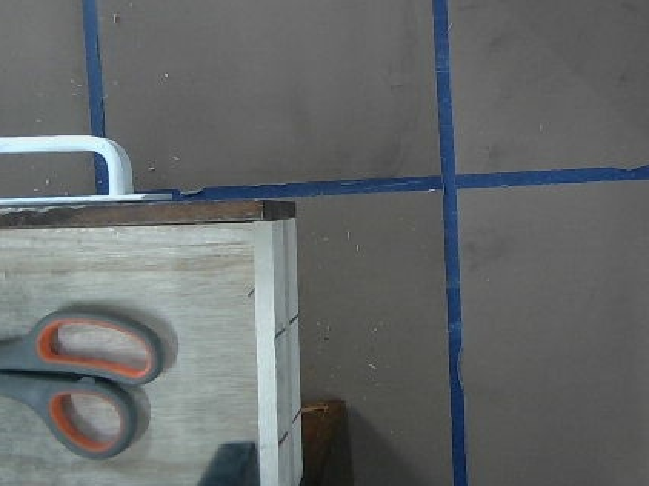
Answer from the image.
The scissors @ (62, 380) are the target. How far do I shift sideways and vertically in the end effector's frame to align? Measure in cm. left 20.4 cm and down 6.3 cm
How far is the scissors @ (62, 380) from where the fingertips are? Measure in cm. 30.1 cm
